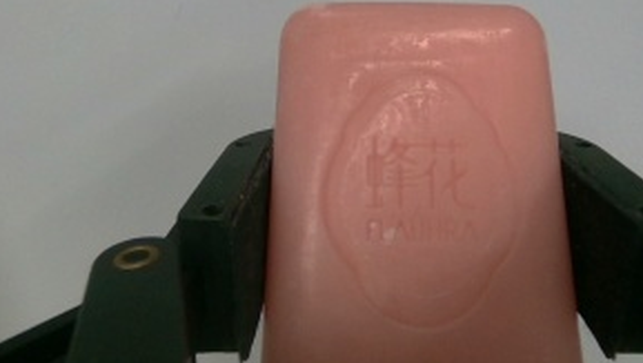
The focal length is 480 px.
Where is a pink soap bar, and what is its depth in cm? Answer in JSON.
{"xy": [419, 299], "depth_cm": 7.5}
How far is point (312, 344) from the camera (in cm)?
7.4
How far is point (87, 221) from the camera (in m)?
0.18
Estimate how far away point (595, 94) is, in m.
0.20
